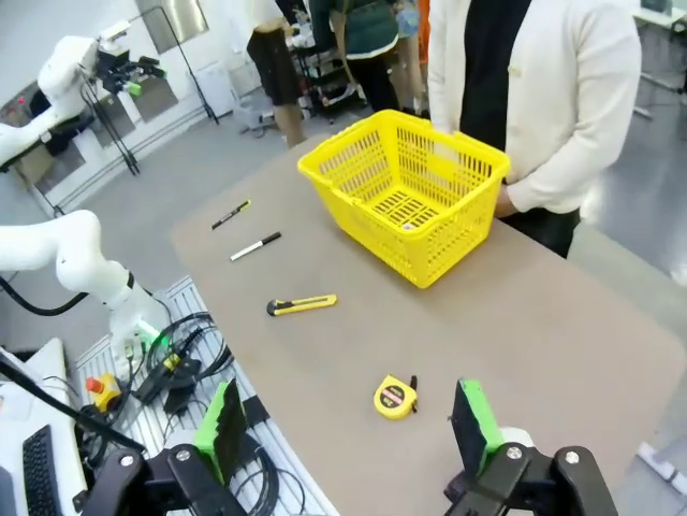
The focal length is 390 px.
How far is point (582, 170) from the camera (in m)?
0.611
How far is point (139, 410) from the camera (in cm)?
86.0
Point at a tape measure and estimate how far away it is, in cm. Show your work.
Location: (395, 397)
Opposite edges: (374, 397), (417, 397)
Size in pixels = 417 - 374 = 43 px
Real size ≈ 6.6 cm
Distance from the camera = focal length · real size / size in pixels = 390 · 6.6 / 43 = 59.9 cm
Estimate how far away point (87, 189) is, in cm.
364.3
